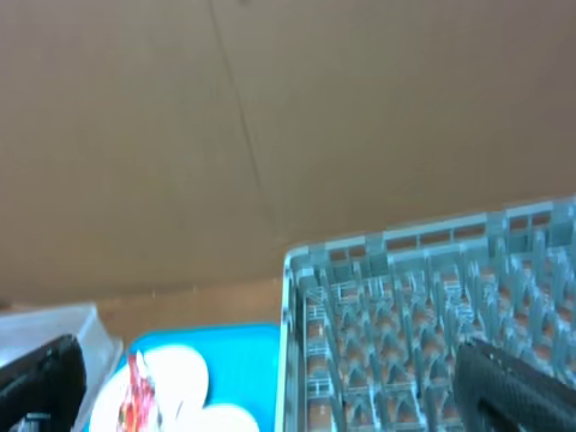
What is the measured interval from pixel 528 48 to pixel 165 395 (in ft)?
2.382

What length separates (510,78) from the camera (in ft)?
1.823

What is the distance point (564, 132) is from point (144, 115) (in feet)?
2.116

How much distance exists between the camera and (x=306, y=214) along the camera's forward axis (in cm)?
70.3

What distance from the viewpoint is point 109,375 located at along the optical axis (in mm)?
666

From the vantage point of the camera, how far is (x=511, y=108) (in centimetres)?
57.7

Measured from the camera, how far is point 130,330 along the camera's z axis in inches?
29.80

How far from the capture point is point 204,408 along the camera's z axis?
56.2 centimetres

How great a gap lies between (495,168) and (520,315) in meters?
0.224

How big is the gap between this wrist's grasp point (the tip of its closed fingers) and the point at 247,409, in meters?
0.513

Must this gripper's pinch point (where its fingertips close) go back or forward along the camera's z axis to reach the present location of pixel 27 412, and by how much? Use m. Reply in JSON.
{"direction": "back", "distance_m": 0.023}

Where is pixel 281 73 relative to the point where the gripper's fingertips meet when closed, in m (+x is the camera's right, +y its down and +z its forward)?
(-0.005, -0.245, 0.479)

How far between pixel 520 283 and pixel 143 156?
63.2 cm

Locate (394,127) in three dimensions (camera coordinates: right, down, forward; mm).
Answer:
(162, -135, 605)

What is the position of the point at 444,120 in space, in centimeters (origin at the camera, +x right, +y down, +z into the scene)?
(23.4, -14.3, 59.4)

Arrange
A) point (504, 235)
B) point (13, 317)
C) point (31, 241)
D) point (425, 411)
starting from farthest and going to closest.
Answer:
1. point (31, 241)
2. point (13, 317)
3. point (504, 235)
4. point (425, 411)

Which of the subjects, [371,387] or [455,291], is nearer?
[371,387]

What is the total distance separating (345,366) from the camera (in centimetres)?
55.7

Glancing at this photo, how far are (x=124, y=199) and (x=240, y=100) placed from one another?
30.3cm

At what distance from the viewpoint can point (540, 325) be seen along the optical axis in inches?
20.68

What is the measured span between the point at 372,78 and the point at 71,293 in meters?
0.794

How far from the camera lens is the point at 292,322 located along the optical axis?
569mm

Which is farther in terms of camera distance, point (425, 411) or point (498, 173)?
point (498, 173)

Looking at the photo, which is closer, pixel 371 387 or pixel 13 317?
pixel 371 387

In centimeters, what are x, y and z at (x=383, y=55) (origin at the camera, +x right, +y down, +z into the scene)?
(13.3, -22.5, 55.0)

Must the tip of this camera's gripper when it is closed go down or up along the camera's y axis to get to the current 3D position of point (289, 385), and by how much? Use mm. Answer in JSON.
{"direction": "down", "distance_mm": 177}

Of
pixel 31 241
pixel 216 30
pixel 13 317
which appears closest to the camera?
pixel 216 30
